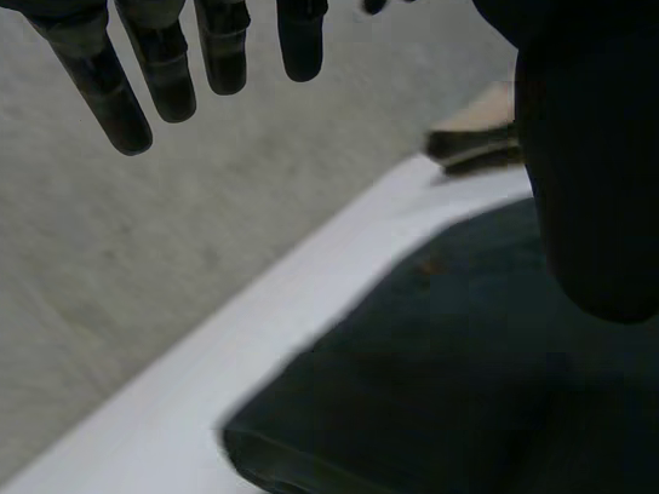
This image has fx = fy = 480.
* **the point at (227,481) distance from lens:** 300 millimetres.
* **the point at (483,76) depth value:** 1110 millimetres.
* **depth reading for the point at (208,401):** 421 millimetres.
* **the point at (310,225) vs the point at (208,390) nearer:** The point at (208,390).
* **distance from camera to the point at (86,195):** 599 millimetres.
* **the point at (413,194) range from camera:** 669 millimetres.
